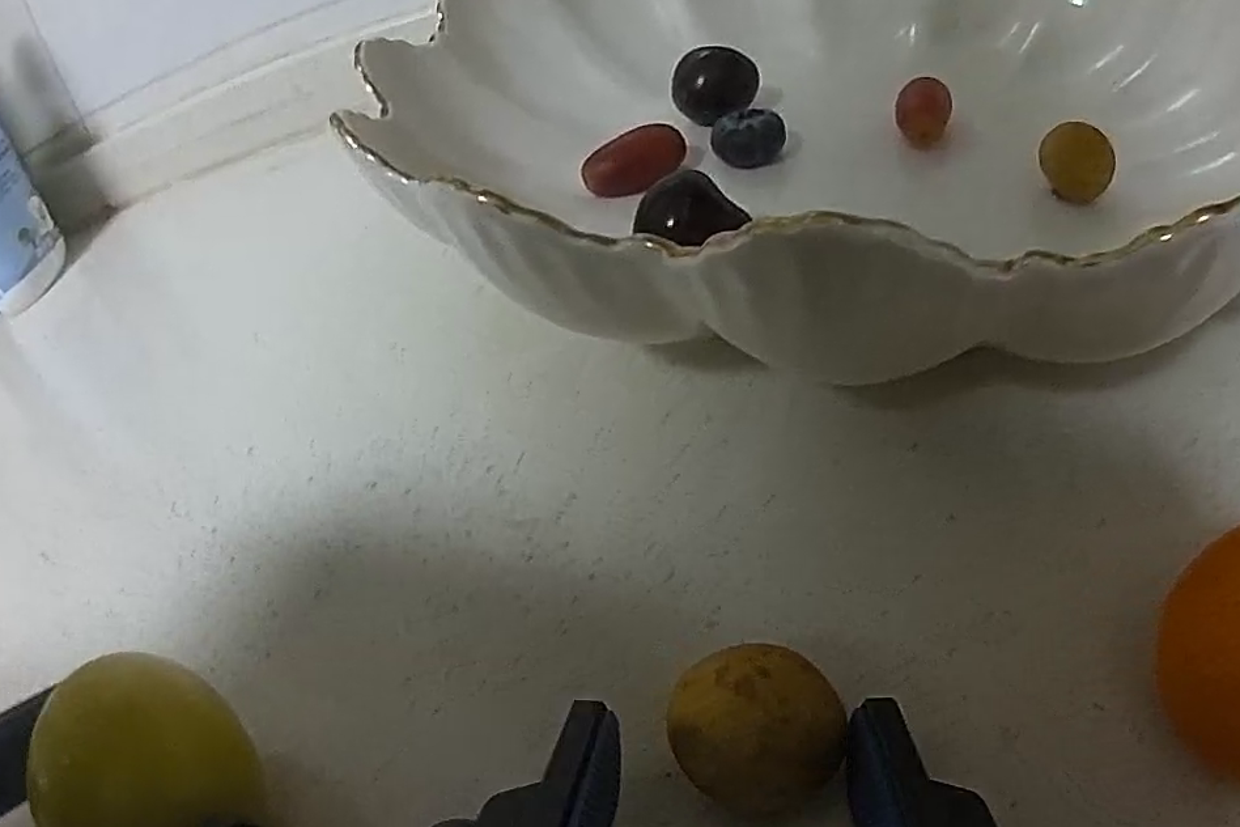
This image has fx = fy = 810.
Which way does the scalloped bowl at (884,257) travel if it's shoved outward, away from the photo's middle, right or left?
right

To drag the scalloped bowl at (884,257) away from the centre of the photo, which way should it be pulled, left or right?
right

